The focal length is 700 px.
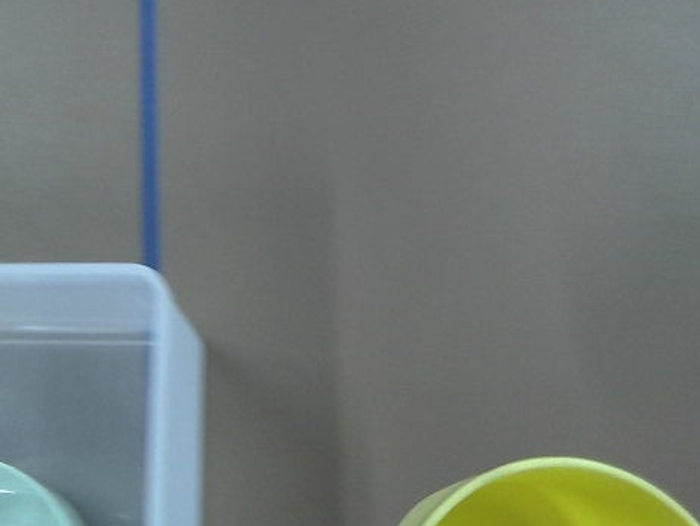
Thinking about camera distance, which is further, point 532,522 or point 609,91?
point 609,91

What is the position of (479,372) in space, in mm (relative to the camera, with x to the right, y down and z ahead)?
(68, 58, 375)

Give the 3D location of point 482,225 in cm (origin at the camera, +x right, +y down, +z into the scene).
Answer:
(7.4, -2.1, 39.7)

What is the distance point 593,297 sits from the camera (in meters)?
0.38

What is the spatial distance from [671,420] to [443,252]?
0.15 meters

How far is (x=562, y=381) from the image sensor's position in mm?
373

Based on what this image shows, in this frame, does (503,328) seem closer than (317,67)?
Yes

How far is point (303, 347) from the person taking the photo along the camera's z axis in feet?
1.25

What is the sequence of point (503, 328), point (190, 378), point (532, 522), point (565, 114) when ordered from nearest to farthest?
point (532, 522) → point (190, 378) → point (503, 328) → point (565, 114)

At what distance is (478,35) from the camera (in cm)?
42.9

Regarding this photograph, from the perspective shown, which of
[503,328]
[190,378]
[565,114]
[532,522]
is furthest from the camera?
[565,114]

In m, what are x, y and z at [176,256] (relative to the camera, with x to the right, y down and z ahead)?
(-0.098, -0.003, 0.397)

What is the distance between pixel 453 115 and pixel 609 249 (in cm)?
11.7

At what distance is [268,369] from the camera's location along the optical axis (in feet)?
1.24

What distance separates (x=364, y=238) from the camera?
397 millimetres

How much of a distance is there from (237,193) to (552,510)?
252 mm

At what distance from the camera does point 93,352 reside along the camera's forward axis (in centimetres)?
38.3

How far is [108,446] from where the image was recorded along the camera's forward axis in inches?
14.55

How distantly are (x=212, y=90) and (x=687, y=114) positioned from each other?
280 mm

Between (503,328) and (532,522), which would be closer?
(532,522)

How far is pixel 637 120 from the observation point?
41.1cm

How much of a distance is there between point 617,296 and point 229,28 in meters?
0.28

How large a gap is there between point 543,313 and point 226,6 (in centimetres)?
26.8
